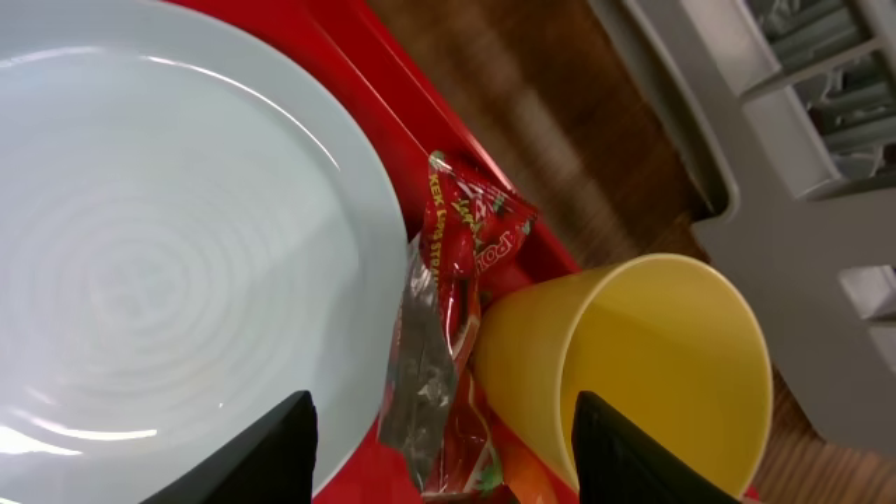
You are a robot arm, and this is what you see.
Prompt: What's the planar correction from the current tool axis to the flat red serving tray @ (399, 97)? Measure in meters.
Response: 0.019 m to the left / 0.048 m up

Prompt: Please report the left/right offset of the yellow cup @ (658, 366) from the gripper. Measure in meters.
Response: 0.076 m to the right

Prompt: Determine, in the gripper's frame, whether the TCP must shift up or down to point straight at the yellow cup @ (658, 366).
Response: down

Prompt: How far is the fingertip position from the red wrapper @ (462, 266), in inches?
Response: roughly 2.3 in

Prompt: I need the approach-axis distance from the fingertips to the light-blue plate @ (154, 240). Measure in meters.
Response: roughly 0.075 m

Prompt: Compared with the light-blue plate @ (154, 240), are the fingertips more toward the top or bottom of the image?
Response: bottom

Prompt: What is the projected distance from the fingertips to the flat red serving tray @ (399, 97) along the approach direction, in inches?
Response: roughly 4.8 in

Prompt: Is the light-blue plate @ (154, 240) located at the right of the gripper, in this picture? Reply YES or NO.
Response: NO

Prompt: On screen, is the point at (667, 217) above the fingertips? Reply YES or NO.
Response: YES

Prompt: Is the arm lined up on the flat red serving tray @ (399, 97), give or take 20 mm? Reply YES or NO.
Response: NO

